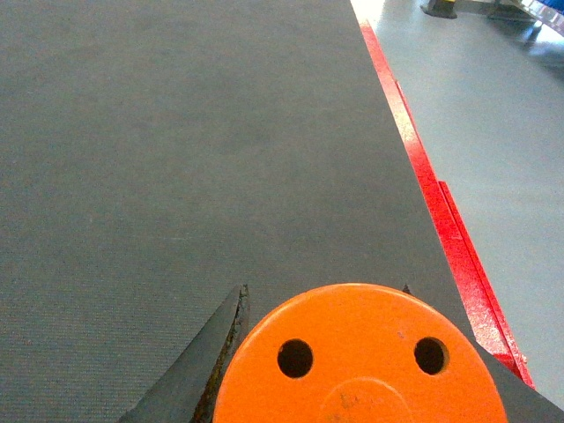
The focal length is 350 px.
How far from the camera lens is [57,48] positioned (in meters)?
0.56

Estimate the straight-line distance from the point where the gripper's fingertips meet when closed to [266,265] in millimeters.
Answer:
216

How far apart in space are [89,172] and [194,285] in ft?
0.61

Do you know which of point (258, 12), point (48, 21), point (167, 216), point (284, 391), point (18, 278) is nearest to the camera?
point (284, 391)

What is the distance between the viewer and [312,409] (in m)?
0.06

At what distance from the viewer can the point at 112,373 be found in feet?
0.80

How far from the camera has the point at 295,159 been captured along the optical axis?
427 mm

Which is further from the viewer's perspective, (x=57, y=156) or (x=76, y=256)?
(x=57, y=156)

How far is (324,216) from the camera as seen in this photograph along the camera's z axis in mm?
366

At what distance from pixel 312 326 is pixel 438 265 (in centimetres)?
31.2

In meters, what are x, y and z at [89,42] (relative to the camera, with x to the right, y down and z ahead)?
(-0.328, -0.295, 0.580)

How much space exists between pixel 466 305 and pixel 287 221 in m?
0.18

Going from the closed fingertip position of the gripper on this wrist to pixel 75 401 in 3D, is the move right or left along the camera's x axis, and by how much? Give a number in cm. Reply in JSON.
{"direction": "left", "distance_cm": 14.8}

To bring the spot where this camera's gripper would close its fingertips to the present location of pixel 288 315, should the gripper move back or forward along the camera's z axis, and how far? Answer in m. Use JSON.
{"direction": "back", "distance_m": 0.036}

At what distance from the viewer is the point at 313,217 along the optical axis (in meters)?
0.36

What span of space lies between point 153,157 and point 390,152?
11.68 inches

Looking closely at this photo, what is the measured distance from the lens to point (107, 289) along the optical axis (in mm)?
283

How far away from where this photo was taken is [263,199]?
1.220ft

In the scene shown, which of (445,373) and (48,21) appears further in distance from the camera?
(48,21)

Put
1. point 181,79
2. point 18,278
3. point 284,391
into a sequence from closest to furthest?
point 284,391, point 18,278, point 181,79

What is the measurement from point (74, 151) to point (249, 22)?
49.0 cm

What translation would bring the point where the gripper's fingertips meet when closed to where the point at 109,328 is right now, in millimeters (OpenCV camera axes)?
(-142, 59, 161)

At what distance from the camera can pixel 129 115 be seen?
0.45 m

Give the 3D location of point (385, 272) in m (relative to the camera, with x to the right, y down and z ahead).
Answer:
(0.092, 0.049, 0.327)

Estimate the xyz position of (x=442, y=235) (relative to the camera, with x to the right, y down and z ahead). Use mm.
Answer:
(165, 17, 371)

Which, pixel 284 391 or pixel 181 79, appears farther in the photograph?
pixel 181 79

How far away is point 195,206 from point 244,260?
0.08 m
